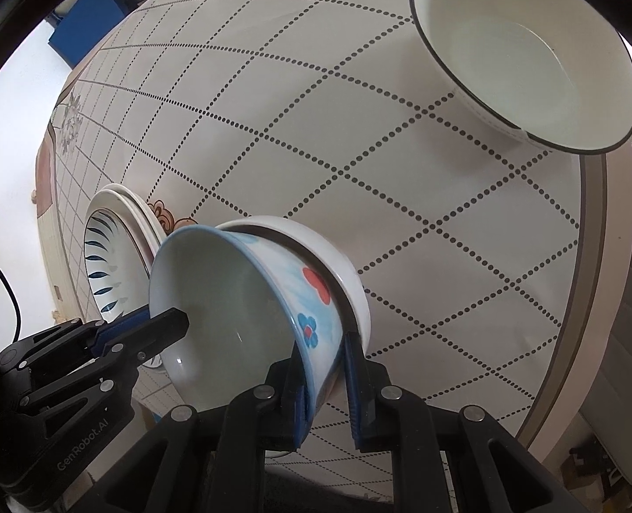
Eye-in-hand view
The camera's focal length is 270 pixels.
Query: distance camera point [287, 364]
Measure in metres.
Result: About 0.095 m from the camera.
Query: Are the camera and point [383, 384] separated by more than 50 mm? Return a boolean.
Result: True
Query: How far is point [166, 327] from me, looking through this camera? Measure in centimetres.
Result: That's 13.0 cm.
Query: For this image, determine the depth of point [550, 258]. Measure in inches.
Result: Close to 4.7 in.
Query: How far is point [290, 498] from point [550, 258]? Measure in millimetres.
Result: I get 401 mm.
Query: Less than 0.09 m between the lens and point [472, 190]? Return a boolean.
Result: False
